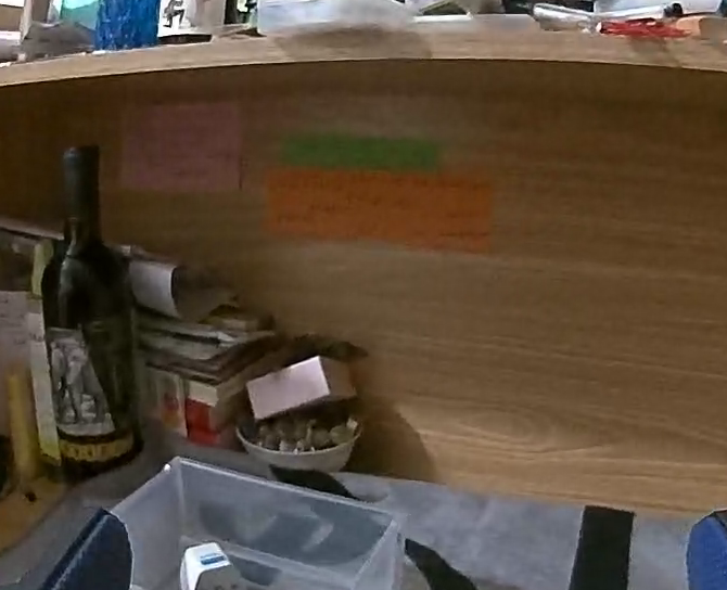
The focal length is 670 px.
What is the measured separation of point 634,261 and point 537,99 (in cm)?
15.3

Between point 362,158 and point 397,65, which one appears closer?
point 397,65

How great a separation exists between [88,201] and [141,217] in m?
0.193

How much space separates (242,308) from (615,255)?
34.9 cm

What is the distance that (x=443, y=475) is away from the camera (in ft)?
1.986

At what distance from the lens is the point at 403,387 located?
0.604 metres

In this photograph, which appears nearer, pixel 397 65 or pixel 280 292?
pixel 397 65

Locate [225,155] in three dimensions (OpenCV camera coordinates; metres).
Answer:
(-0.133, -0.133, 0.623)

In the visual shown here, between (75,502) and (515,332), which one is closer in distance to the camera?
(75,502)

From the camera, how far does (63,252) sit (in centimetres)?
48.2

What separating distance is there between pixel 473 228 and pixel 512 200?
0.135 feet

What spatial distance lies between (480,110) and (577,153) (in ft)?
0.287

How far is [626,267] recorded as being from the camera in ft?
1.690

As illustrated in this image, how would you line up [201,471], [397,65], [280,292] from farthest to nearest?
[280,292] > [201,471] > [397,65]

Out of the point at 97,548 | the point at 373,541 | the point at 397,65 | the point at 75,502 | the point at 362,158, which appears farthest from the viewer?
the point at 362,158

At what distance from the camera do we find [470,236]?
1.828ft

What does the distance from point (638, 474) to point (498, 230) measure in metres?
0.248

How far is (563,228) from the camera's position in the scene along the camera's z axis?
1.732 feet

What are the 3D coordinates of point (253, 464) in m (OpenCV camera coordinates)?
(-0.092, 0.139, 0.537)

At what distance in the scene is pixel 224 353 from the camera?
0.549 metres

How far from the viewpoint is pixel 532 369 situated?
0.559 metres

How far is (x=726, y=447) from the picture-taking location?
0.507 metres

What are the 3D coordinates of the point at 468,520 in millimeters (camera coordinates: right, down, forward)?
(81, 176, 500)
